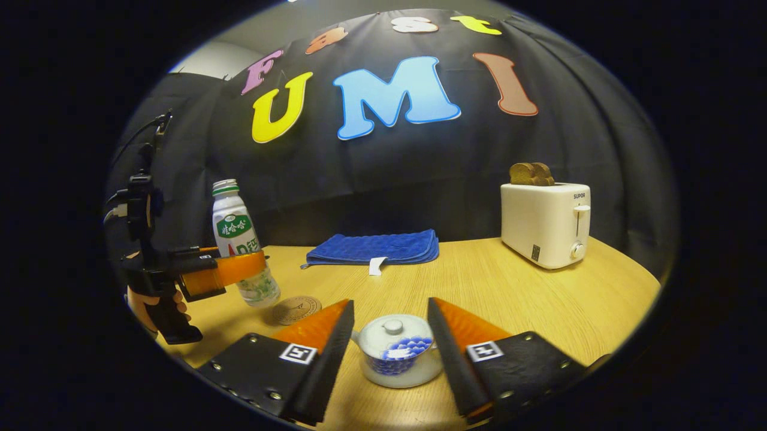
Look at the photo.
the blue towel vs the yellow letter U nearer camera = blue towel
